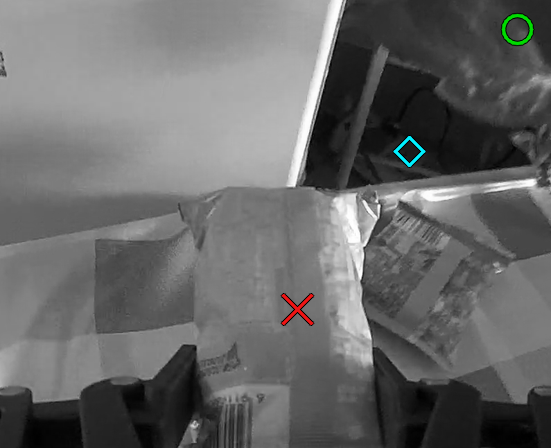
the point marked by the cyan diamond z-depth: 0.701 meters
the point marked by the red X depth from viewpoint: 0.130 meters
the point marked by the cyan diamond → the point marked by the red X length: 0.611 meters
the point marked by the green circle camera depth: 0.139 meters
